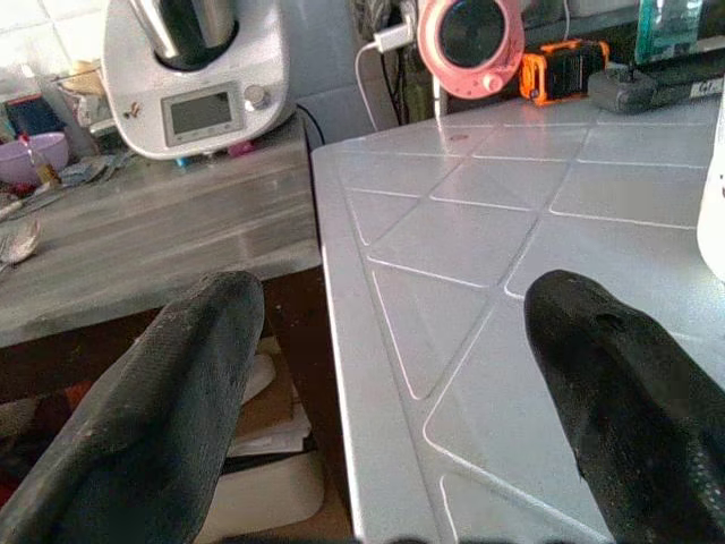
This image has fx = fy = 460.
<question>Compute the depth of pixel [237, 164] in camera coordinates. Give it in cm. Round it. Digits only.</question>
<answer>66</answer>
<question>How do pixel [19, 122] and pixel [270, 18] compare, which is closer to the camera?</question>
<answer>pixel [270, 18]</answer>
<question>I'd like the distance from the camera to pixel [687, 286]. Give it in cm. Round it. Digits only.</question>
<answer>24</answer>
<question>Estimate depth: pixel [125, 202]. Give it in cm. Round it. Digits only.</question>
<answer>62</answer>
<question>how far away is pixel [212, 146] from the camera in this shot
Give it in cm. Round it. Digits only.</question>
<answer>70</answer>
